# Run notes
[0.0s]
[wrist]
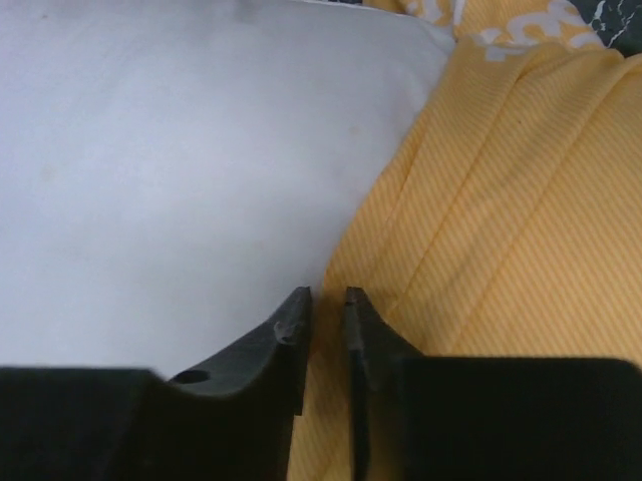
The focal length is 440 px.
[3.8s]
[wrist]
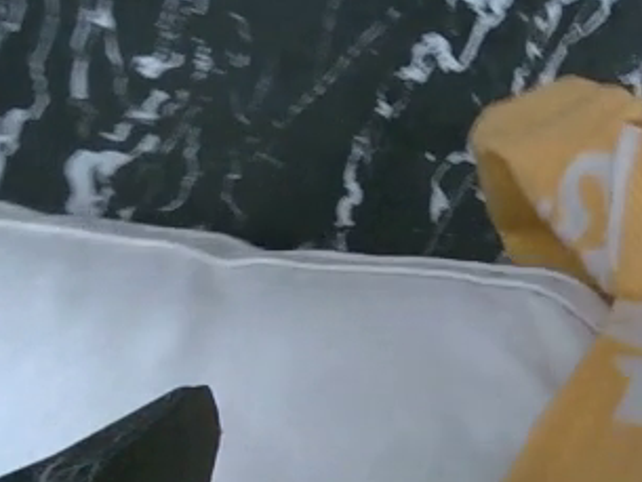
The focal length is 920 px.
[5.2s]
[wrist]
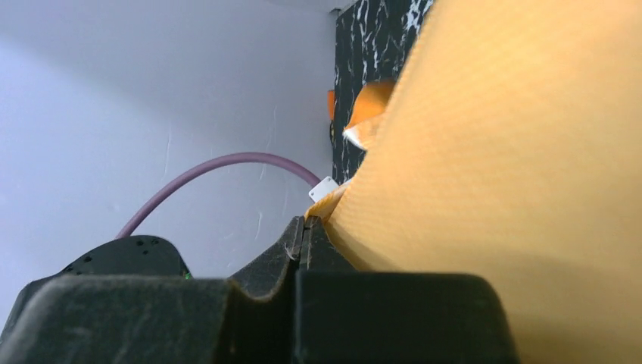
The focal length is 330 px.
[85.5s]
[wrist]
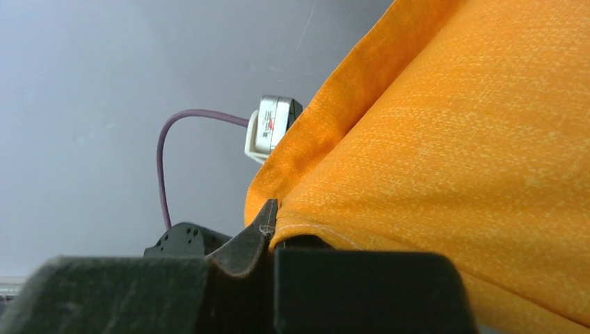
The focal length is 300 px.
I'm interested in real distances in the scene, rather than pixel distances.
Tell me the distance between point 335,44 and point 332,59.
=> 3.0 cm
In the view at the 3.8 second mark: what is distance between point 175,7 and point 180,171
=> 7.2 cm
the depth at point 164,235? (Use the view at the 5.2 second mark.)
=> 63.7 cm
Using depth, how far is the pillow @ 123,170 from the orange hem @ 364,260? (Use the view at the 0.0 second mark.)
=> 10.2 cm
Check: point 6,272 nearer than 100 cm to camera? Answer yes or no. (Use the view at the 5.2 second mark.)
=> yes
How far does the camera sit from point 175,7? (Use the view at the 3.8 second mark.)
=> 42.5 cm
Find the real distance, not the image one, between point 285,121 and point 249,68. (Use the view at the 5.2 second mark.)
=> 13.2 cm
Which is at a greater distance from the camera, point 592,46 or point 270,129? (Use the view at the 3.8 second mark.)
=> point 270,129
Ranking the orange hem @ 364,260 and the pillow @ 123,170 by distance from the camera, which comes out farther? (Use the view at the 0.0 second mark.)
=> the pillow
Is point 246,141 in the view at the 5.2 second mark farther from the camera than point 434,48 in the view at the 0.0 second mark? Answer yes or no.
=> yes
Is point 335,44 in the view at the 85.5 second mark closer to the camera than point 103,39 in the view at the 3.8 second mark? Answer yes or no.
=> no
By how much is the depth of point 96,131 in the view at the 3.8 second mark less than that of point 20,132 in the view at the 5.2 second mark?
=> 9.1 cm
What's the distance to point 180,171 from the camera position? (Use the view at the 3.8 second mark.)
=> 42.3 cm
